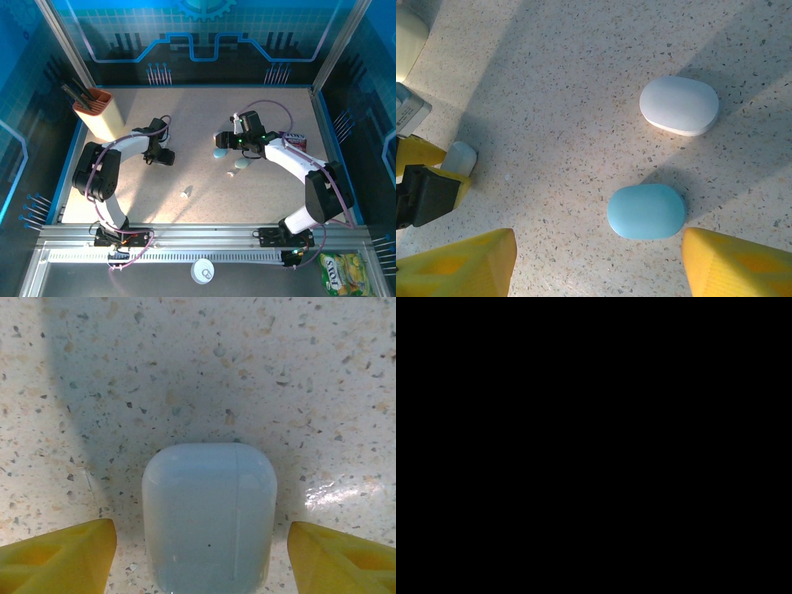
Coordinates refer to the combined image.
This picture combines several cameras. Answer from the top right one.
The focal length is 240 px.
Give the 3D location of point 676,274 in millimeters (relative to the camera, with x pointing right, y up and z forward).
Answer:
(63, -95, 184)

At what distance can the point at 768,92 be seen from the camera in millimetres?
178

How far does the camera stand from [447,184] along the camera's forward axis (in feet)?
0.82

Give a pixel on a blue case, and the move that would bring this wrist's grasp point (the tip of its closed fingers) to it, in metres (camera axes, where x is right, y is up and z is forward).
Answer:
(646, 211), offset (0.037, -0.010, 0.084)

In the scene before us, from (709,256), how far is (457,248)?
76 mm

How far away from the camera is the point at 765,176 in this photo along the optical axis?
17.0 centimetres

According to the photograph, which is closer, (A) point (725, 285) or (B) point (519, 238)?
(A) point (725, 285)

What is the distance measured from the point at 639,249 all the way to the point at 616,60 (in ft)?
0.58

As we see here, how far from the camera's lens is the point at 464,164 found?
29.6cm

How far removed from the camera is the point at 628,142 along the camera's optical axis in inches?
8.68

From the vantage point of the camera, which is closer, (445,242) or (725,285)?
(725,285)

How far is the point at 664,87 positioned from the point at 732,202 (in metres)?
0.10

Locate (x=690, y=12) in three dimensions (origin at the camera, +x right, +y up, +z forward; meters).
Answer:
(0.085, 0.124, 0.215)

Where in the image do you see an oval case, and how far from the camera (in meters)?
[679, 105], 0.179 meters

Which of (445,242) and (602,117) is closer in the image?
(602,117)

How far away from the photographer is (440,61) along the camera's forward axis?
390mm

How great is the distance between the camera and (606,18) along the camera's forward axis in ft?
0.84

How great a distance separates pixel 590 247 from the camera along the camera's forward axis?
0.721 ft

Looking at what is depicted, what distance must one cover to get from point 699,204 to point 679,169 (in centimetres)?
3.1
